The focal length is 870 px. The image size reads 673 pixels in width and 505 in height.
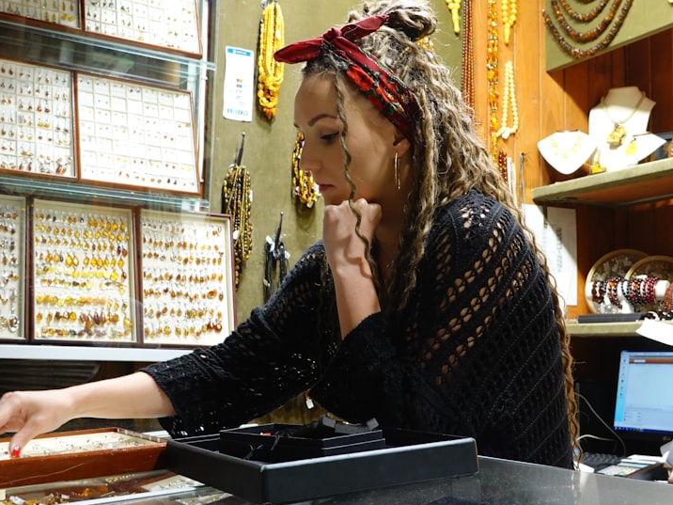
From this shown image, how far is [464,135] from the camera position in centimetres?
136

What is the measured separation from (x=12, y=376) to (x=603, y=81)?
2.36 metres

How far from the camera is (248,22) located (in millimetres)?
2756

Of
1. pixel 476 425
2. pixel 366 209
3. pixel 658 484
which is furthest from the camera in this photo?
pixel 366 209

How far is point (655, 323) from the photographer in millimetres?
2502

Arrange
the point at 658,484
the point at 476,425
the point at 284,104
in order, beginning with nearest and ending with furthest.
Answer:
the point at 658,484, the point at 476,425, the point at 284,104

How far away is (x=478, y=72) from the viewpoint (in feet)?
10.3

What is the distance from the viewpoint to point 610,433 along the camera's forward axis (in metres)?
2.84

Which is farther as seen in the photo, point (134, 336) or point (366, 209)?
point (134, 336)

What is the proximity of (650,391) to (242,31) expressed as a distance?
1678 millimetres

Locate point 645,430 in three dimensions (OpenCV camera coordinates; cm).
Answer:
(93, 54, 262)

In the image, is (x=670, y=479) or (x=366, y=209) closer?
(x=366, y=209)

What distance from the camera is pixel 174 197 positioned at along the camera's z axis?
2.17m

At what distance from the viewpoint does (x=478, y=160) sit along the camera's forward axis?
136 centimetres

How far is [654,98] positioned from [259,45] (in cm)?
147

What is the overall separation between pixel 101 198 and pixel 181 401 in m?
0.93

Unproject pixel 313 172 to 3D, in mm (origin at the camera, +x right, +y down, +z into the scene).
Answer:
(-35, -121, 1320)

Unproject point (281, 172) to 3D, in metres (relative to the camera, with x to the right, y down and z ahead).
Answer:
(-0.17, -0.25, 2.78)

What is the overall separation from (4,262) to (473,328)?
122 centimetres

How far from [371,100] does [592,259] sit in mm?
2108

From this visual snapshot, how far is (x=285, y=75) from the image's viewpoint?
111 inches

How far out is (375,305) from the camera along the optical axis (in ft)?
3.75

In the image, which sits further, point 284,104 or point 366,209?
point 284,104
